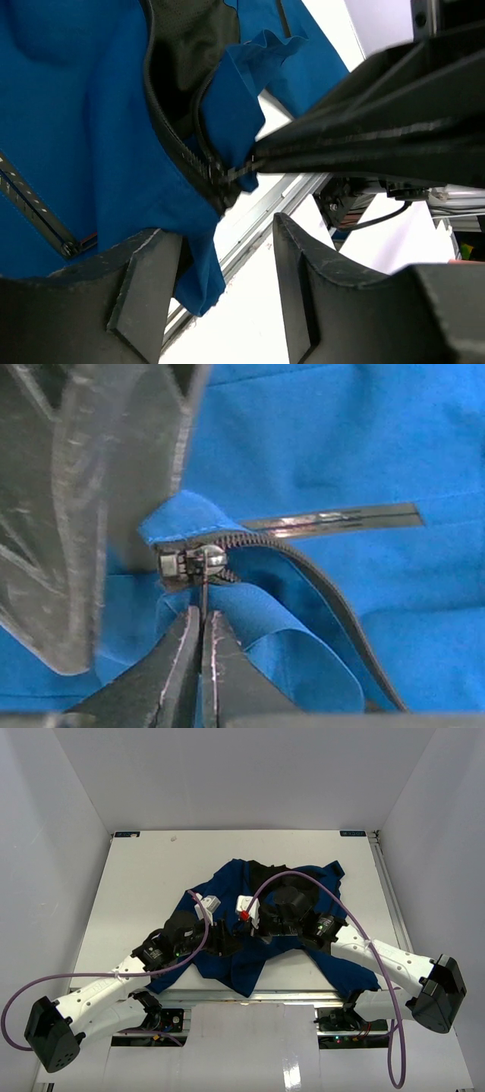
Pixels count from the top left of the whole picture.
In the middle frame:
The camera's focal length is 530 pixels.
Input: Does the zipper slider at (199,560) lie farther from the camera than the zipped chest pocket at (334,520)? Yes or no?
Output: No
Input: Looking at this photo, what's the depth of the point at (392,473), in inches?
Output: 12.5 in
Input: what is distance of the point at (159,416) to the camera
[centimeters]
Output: 15.7 cm
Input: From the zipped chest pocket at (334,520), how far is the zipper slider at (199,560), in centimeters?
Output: 19.2 cm
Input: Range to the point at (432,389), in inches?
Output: 11.7 in
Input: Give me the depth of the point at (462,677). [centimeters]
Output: 28.1 cm
